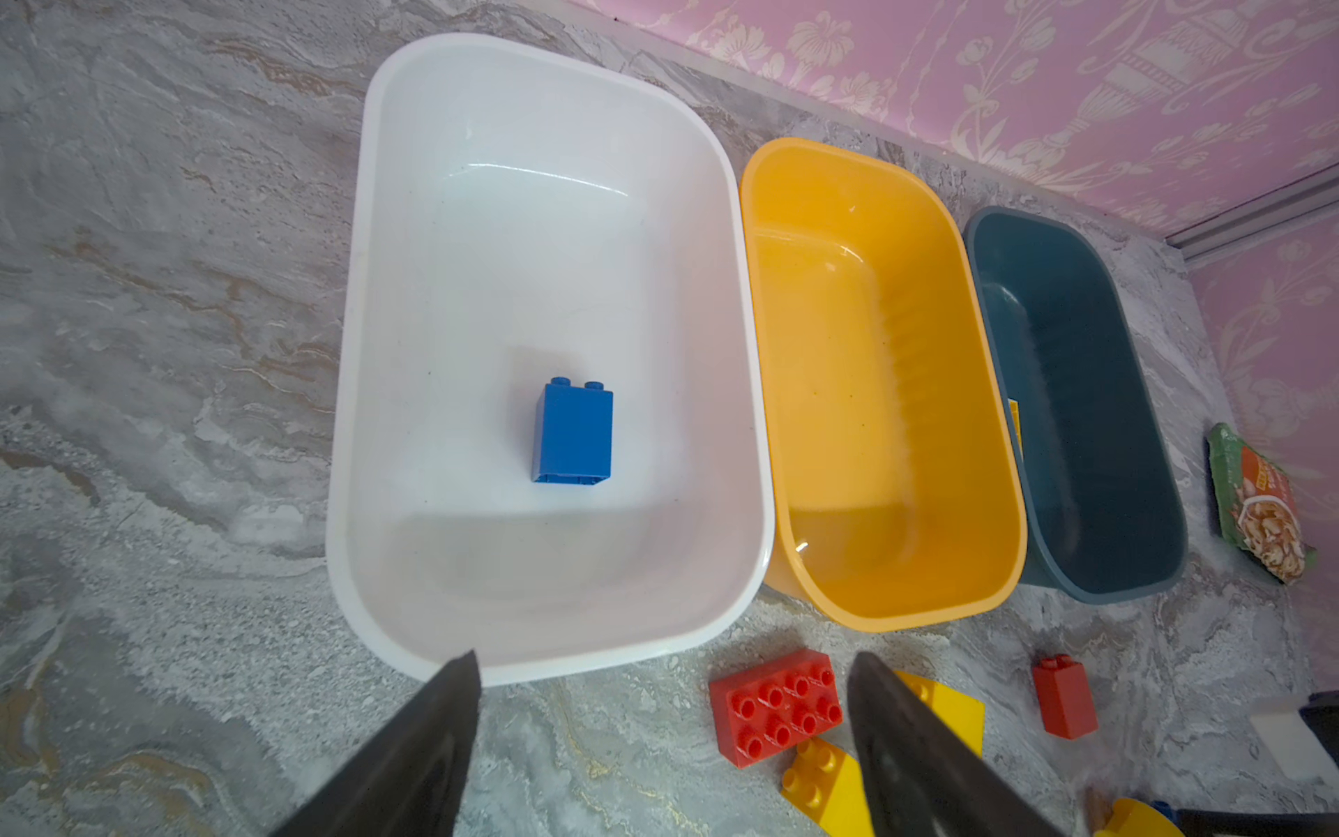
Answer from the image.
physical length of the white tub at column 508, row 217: 24.7 cm
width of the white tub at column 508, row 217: 16.1 cm
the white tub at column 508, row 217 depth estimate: 25.6 cm
